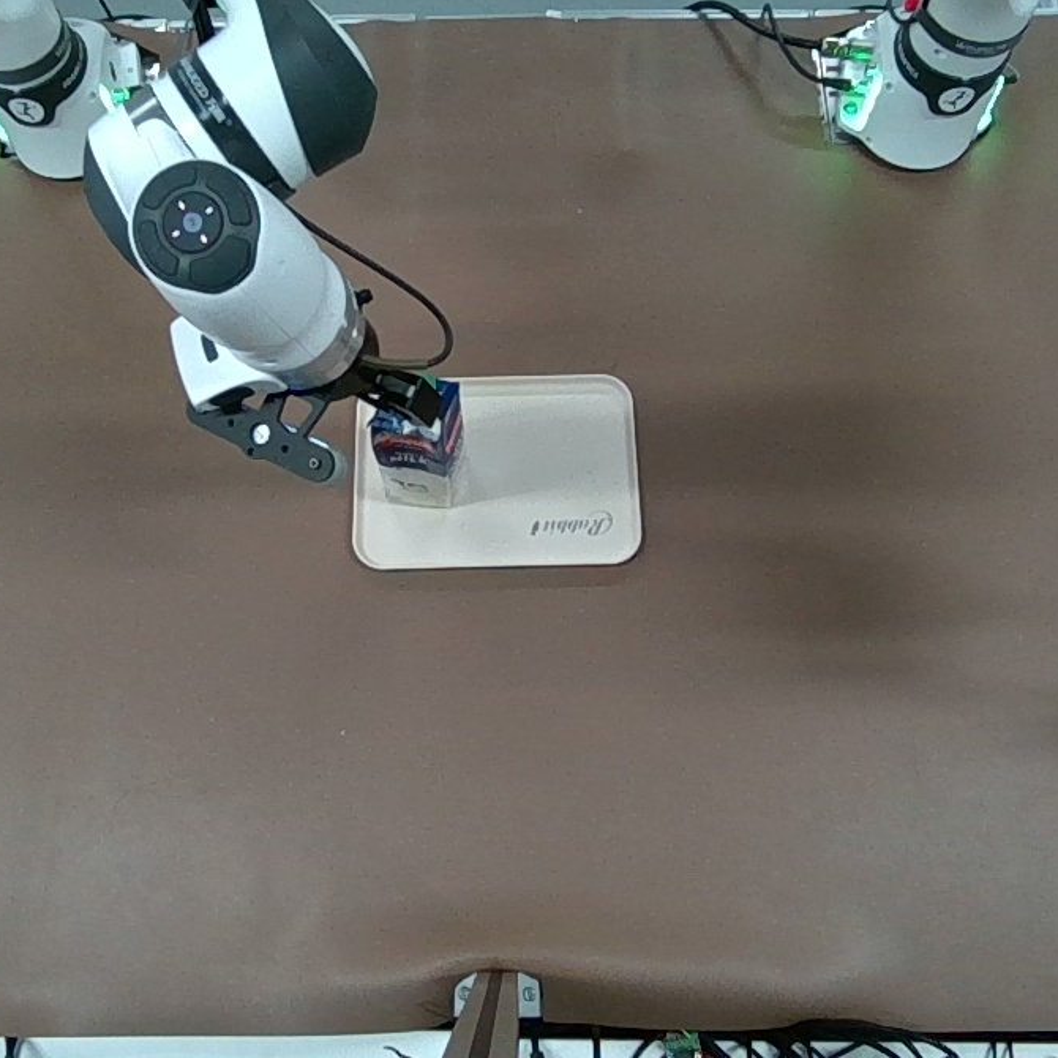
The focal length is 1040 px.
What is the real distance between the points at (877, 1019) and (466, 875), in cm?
39.2
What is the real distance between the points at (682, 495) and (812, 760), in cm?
29.9
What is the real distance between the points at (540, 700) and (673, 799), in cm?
16.0
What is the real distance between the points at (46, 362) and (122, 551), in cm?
25.6
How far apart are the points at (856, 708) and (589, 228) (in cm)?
61.9
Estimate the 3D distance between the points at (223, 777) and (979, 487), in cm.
85.2
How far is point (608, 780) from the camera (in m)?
1.02
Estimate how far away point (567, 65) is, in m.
1.31
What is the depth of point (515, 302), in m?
1.21
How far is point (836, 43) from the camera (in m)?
1.26
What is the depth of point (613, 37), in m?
1.34
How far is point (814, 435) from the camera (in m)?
1.15
